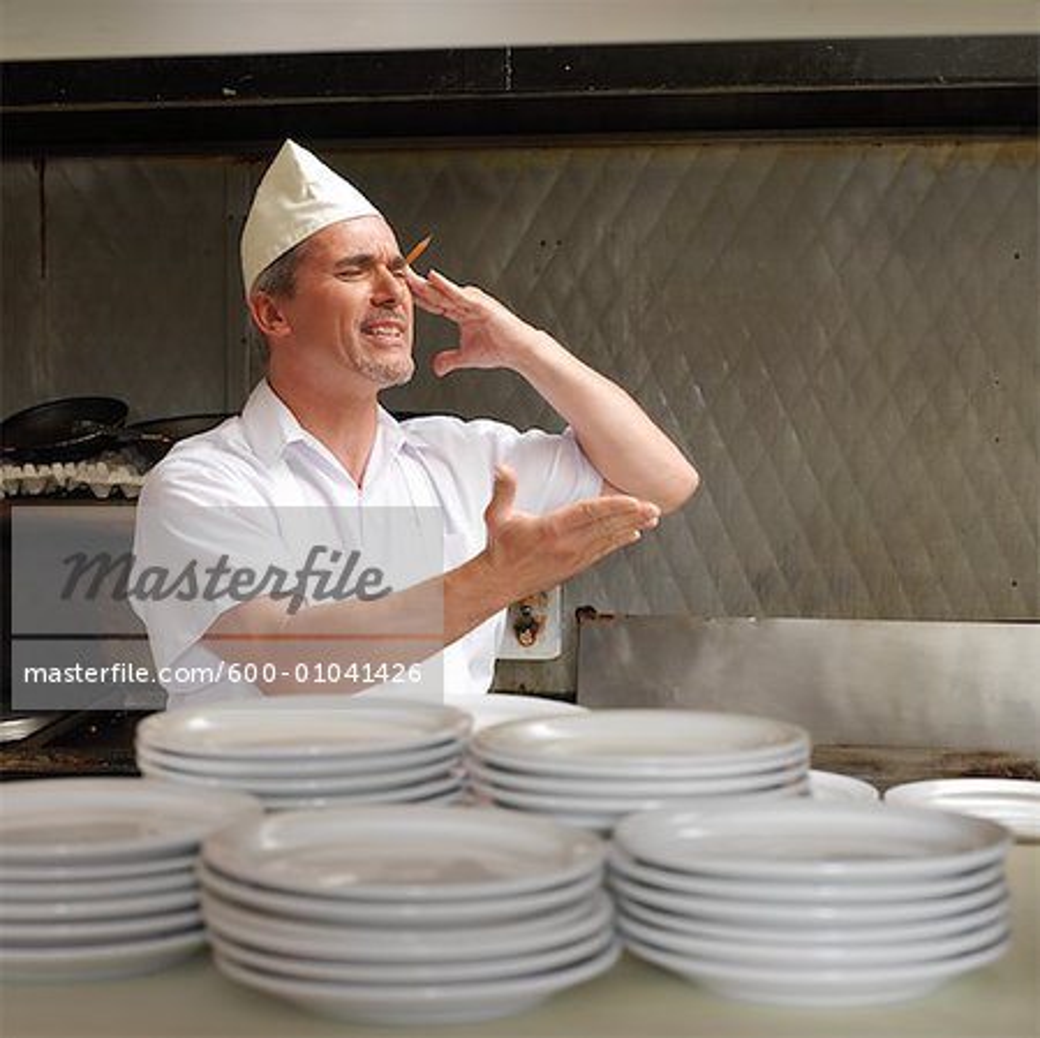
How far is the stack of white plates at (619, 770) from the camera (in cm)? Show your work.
Endpoints: (470, 770), (810, 770)
Actual span ≈ 25.3 cm
Span in the image = 810 − 470 = 340 px
Focal length ≈ 1630 px
Distance from the camera = focal length × actual span ÷ span in the image = 1630 × 25.3 ÷ 340 = 121.3 cm
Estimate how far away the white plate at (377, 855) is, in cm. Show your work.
Endpoints: (200, 855), (605, 853)
Actual span ≈ 27.4 cm
Span in the image = √((605 − 200)² + (855 − 853)²) = 405 px
Distance from the camera = focal length × actual span ÷ span in the image = 1630 × 27.4 ÷ 405 = 110.3 cm
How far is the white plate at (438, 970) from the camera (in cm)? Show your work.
Endpoints: (212, 948), (619, 942)
Actual span ≈ 24.4 cm
Span in the image = √((619 − 212)² + (948 − 942)²) = 407 px
Distance from the camera = focal length × actual span ÷ span in the image = 1630 × 24.4 ÷ 407 = 97.7 cm
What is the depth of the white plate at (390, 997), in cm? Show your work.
Endpoints: (217, 966), (613, 966)
Actual span ≈ 24.1 cm
Span in the image = 613 − 217 = 396 px
Distance from the camera = focal length × actual span ÷ span in the image = 1630 × 24.1 ÷ 396 = 99.2 cm
